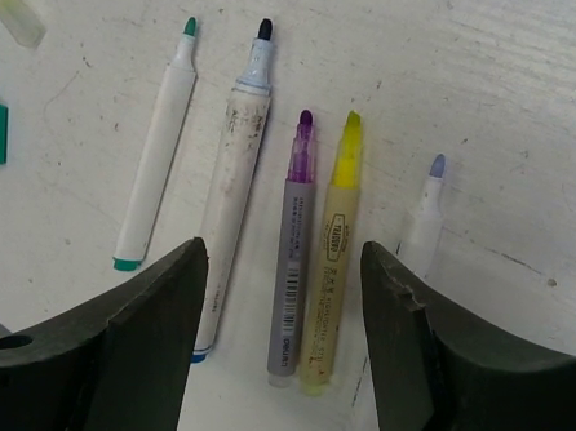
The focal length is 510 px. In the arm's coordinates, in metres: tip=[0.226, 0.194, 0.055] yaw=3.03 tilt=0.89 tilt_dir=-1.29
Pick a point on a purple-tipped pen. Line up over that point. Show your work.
Purple-tipped pen: at (301, 163)
Spot straight below the gripper: (325, 237)
Error right in the image ≈ -0.011 m
Error up in the image ≈ 0.026 m
Image right, in the arm's axes = (cos(yaw), sin(yaw)) = (cos(3.03), sin(3.03)) = (-0.994, 0.111)
Image up, in the arm's axes = (-sin(yaw), cos(yaw)) = (-0.111, -0.994)
Move = error right × image right + error up × image up = -0.011 × (-0.994, 0.111) + 0.026 × (-0.111, -0.994) = (0.008, -0.027) m
Goal = tip + move = (0.226, 0.194) + (0.008, -0.027) = (0.234, 0.167) m
Distance to move = √(0.008² + (-0.027)²) = 0.028 m
Lined up before the move (within 0.02 m)? 0.028 ≥ 0.02, so no
